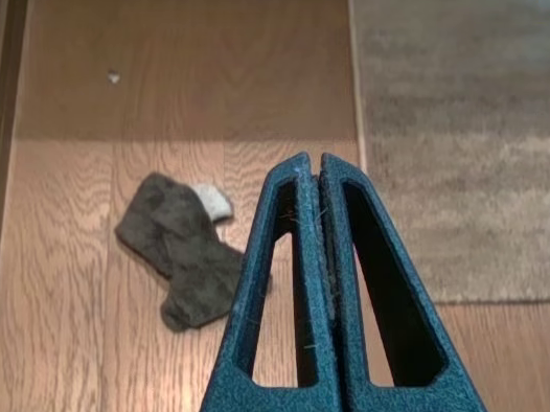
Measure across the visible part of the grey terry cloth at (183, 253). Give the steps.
Physical size: about 16.6 cm
Edge pixels: (144, 181), (218, 316)
Size in pixels = sqrt((218 - 144)^2 + (316 - 181)^2) = 154 px
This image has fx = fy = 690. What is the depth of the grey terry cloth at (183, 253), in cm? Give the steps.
Depth = focal length * physical size / size in pixels = 690 * 16.6 / 154 = 74.4 cm
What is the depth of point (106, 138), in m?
0.790
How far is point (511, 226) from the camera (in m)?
0.760
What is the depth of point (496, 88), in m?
0.816
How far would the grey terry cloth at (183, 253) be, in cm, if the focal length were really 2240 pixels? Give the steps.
Depth = focal length * physical size / size in pixels = 2240 * 16.6 / 154 = 241.5 cm
